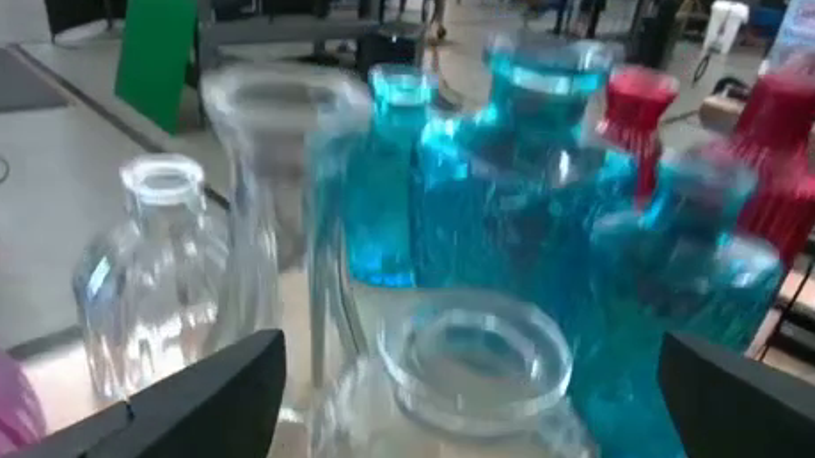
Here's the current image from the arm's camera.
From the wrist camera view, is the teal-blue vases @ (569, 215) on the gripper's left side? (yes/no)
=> no
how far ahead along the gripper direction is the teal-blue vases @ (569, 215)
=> 3.9 inches
